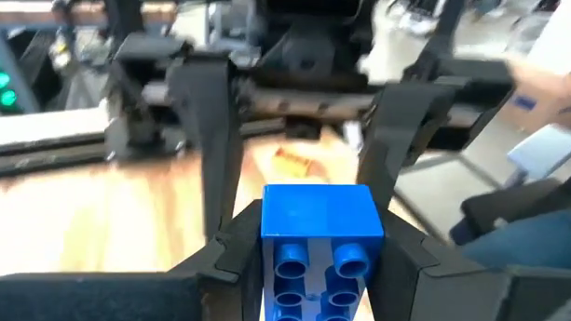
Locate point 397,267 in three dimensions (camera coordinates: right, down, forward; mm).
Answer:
(27, 26, 72)

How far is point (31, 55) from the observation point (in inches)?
61.06

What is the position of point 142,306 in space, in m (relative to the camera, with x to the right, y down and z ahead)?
(-0.017, 0.017, 0.035)

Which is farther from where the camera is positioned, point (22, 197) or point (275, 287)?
point (22, 197)

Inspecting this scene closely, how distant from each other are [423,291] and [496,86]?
126 millimetres

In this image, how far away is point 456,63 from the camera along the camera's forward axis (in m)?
0.15

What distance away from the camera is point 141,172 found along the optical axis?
0.49m

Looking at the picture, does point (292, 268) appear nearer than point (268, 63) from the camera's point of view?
Yes

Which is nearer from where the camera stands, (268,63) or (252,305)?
(252,305)

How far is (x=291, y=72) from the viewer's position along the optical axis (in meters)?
0.16

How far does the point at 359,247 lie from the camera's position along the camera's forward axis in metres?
0.08

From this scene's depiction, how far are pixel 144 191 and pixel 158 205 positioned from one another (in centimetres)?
3.9

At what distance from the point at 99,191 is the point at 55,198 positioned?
0.185ft

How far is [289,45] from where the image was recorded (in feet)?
0.52

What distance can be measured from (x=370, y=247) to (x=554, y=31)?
3.24 m

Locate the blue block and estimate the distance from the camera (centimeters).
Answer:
[320,216], 8.4 centimeters

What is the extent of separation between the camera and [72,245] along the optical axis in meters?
0.38

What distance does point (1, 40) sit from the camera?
3.768 feet
